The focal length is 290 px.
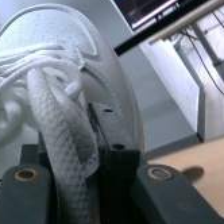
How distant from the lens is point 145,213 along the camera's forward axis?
0.235 ft

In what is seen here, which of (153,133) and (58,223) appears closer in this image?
(58,223)

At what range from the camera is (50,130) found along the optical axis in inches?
3.24

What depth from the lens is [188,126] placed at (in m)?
1.892

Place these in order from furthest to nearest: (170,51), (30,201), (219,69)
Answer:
(170,51), (219,69), (30,201)

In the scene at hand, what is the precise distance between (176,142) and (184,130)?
95mm

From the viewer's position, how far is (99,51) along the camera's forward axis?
169mm

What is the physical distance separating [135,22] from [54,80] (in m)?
1.678

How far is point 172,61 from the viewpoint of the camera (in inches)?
88.64

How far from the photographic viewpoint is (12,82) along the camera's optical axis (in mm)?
124

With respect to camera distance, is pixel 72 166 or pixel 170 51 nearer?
pixel 72 166

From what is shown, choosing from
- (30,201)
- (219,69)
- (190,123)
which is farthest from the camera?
(190,123)

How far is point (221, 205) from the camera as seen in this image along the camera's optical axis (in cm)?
39.6

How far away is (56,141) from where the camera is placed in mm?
81

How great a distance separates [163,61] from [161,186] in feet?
6.691

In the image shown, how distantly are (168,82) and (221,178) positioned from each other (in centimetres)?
149.3

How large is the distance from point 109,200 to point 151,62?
1765 mm

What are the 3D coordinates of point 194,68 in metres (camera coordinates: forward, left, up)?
(2.589, -0.658, 0.361)

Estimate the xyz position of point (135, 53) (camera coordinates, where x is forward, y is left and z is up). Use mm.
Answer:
(1771, -128, 343)

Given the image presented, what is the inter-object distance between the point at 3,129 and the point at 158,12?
1.682m

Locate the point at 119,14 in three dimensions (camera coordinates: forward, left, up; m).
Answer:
(1.702, -0.035, 0.556)

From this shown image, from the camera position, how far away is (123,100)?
0.506 ft

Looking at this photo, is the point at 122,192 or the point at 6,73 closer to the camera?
the point at 122,192
